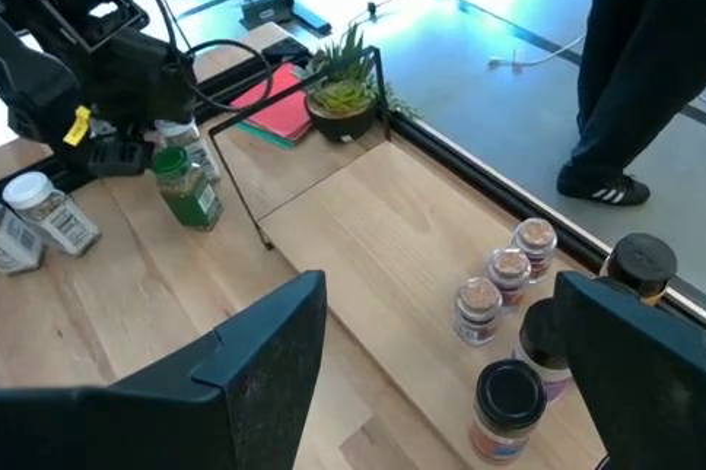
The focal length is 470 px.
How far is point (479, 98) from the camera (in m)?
2.00
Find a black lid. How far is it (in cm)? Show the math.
Pixel: (511, 390)
Endpoints: (477, 403), (542, 386)
Size in the image = sqrt((542 - 477)**2 + (403 - 386)**2) = 67 px
Physical size ~ 4.3 cm
Distance from the camera = focal length * physical size / size in the image = 470 * 4.3 / 67 = 30.2 cm
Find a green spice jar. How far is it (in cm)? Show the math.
Pixel: (187, 191)
Endpoints: (161, 151), (212, 228)
Size in the image = sqrt((212 - 161)**2 + (228 - 151)**2) = 92 px
Physical size ~ 11.2 cm
Distance from the camera = focal length * physical size / size in the image = 470 * 11.2 / 92 = 57.2 cm
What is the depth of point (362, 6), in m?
2.61
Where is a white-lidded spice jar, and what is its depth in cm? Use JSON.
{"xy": [180, 133], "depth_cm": 55.6}
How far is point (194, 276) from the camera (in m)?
0.55
